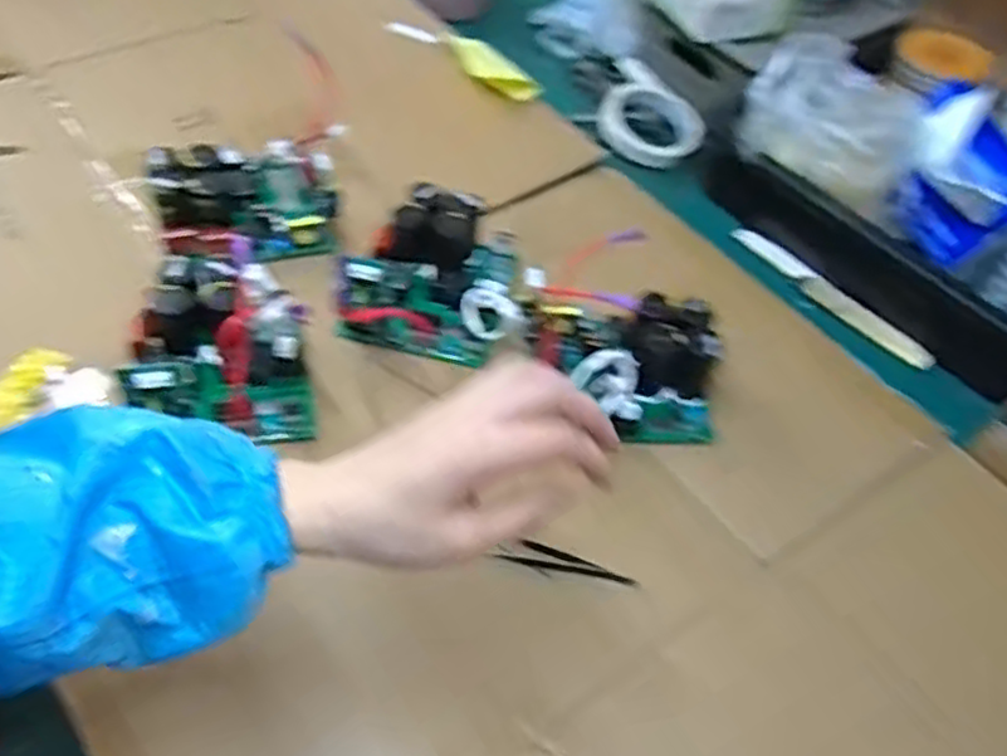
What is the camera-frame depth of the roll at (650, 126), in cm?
82.9
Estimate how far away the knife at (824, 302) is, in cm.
71.9
